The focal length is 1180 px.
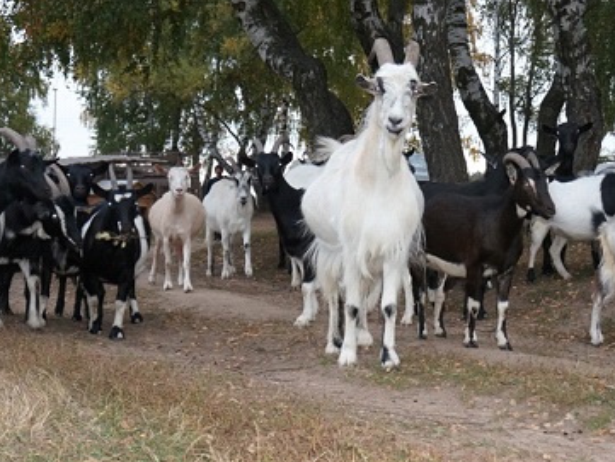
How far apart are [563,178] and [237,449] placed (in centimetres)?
1038

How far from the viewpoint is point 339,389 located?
870cm

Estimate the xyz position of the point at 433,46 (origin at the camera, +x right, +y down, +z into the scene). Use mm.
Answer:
(1660, -2422, 15507)

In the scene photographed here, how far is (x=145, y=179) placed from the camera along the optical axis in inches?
1206

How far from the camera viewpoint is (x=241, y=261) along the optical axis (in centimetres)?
2049

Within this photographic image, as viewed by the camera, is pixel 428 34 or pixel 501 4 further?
pixel 501 4

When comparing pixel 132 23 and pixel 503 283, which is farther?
pixel 132 23

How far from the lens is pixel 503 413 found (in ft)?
25.2

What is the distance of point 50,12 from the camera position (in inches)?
752

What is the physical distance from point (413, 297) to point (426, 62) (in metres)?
4.29

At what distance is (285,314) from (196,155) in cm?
3167

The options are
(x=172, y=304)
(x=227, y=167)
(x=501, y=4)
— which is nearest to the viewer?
(x=172, y=304)

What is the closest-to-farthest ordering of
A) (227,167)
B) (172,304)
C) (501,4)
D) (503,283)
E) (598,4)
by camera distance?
1. (503,283)
2. (172,304)
3. (227,167)
4. (598,4)
5. (501,4)

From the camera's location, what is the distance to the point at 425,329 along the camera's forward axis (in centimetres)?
1142

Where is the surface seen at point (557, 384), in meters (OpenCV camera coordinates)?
(1.78, 1.09, 8.37)

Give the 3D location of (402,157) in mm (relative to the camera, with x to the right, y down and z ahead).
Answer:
(778, -597, 9621)

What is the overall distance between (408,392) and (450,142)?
321 inches

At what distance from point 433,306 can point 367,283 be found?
3.10 m

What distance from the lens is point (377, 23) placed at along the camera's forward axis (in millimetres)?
16859

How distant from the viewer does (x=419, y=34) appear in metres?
15.6

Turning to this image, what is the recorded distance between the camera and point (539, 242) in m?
15.7

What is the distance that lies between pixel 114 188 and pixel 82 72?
8833mm

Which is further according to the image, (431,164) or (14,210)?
(431,164)
